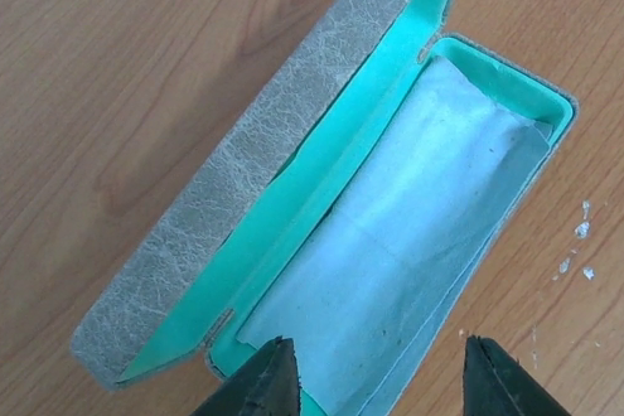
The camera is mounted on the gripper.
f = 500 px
(1) My fingers vs the cloth located at (364, 299): how far apart, left to right? Give it in millimeters. A rough figure will do.
Solution: 5 millimetres to the left
(2) tcp to the cloth located at (364, 299) along the approach axis, how far
Give it in millimeters. A rough figure will do.
Solution: about 83 millimetres
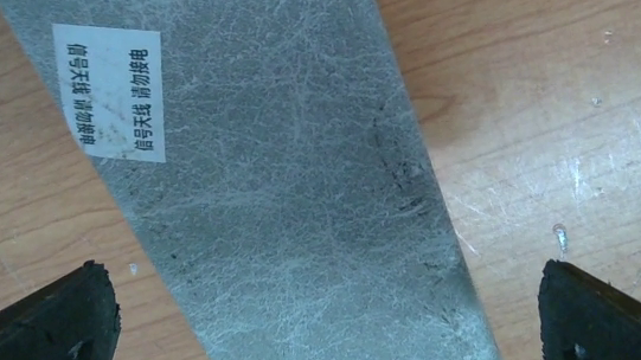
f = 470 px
(3) My fingers vs the white label located at (110, 66): how far apart, left to right? Give it in millimeters. A rough figure will do.
Solution: 39 millimetres to the left
(4) tcp to the white label located at (110, 66) along the approach axis, how far
Give it in millimeters. A rough figure will do.
Solution: about 8 millimetres
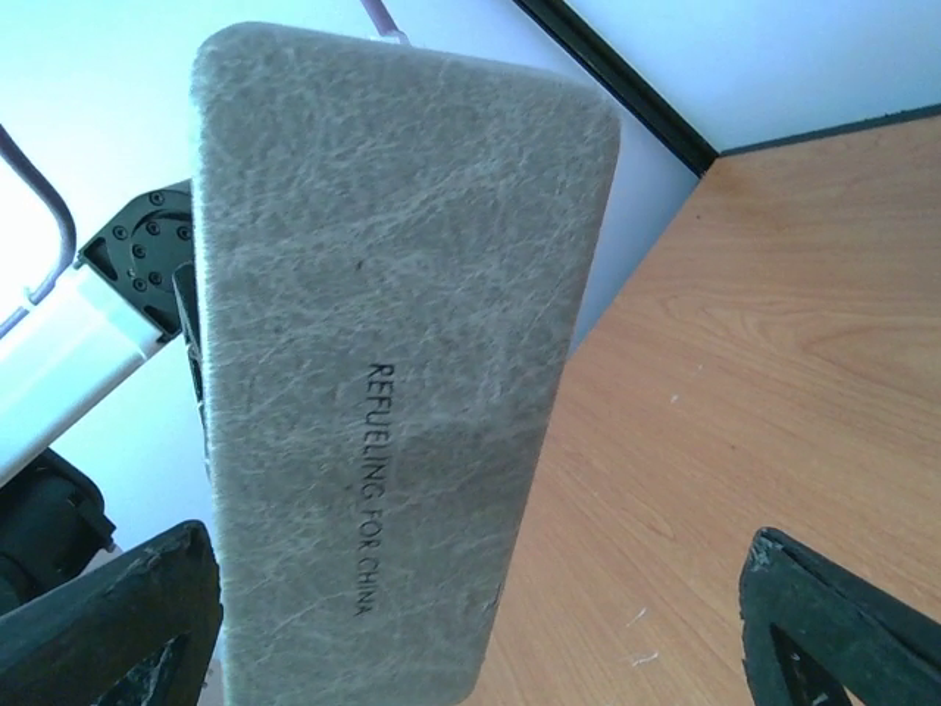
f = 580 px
(5) My fingers vs the grey case located at (400, 199): how far apart, left to right? Give it in millimeters. A rough figure will do.
Solution: 13 millimetres to the left
(6) tcp to the grey case located at (400, 199) along the approach axis, how far
Give it in millimeters. A rough figure will do.
Solution: about 23 millimetres
